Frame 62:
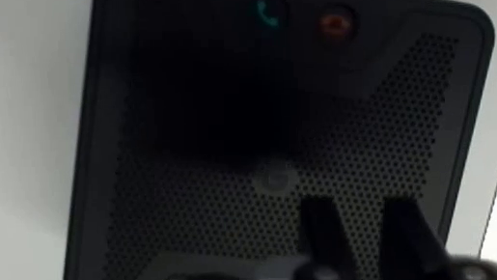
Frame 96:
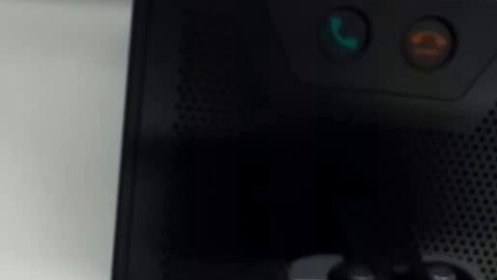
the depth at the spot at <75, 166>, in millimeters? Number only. 236
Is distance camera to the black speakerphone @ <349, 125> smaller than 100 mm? No
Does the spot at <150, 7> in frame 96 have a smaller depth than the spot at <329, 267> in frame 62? No
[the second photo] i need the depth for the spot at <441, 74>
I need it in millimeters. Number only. 165
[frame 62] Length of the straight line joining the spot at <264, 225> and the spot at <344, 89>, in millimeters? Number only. 47
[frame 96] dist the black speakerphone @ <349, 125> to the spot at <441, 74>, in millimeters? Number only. 24
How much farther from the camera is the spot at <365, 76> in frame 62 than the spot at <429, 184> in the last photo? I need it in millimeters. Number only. 39
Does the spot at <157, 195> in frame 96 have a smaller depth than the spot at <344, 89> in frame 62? Yes
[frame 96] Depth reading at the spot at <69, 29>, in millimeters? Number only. 227
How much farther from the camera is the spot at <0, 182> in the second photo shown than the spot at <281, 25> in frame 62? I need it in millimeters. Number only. 33
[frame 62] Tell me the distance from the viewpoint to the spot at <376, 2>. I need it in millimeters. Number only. 204
